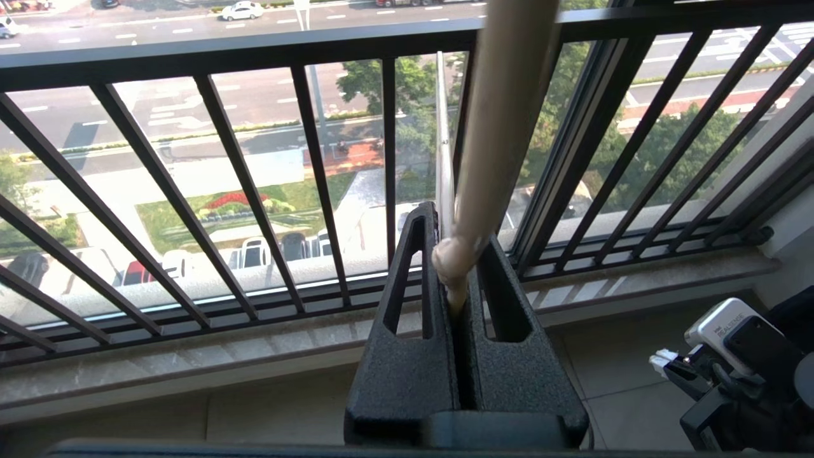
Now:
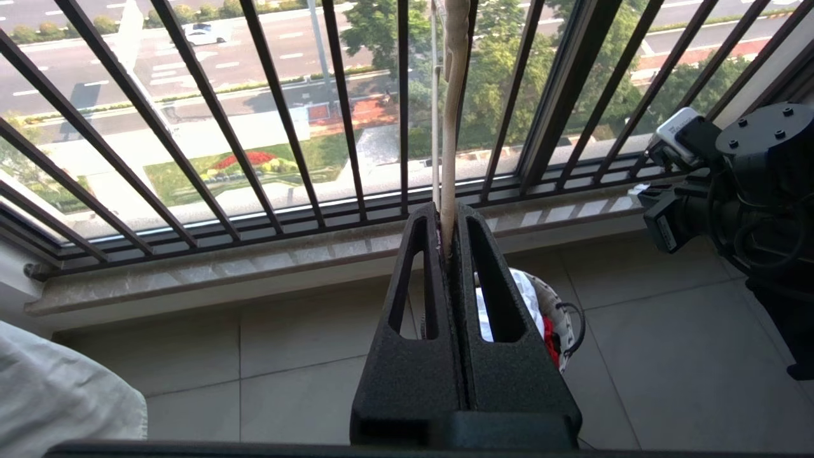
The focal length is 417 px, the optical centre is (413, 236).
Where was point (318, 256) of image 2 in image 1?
[297, 343]
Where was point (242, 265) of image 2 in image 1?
[214, 353]
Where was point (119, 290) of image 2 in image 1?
[67, 385]
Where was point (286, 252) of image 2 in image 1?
[262, 338]
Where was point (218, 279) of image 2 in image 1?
[182, 371]
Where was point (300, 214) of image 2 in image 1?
[275, 297]
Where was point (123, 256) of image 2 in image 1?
[73, 346]
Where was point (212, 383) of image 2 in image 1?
out of view
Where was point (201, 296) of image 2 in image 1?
[163, 386]
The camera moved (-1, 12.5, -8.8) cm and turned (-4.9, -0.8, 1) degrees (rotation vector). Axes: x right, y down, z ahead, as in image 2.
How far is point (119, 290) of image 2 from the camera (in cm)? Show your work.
Same point in image 1: (67, 385)
Lens distortion: small
Corrected for the turn = (67, 385) rotated by (4.9, 0.8, -1) degrees = (88, 350)
Parallax in y = 350 - 290 = 60 px
Pixels from centre = 350 - 236 = 114 px
Depth = (focal length * move down - pixels from centre * move ahead) / parallax = (417 * 12.5 - 114 * (-8.8)) / 60 = (5212.5 - (-1003.2)) / 60 = 6215.7 / 60 = 103.6 cm
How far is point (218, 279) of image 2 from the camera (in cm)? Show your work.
Same point in image 1: (182, 371)
Lens distortion: small
Corrected for the turn = (182, 371) rotated by (4.9, 0.8, -1) degrees = (197, 336)
Parallax in y = 336 - 279 = 57 px
Pixels from centre = 336 - 236 = 100 px
Depth = (focal length * move down - pixels from centre * move ahead) / parallax = (417 * 12.5 - 100 * (-8.8)) / 57 = (5212.5 - (-880)) / 57 = 6092.5 / 57 = 106.9 cm
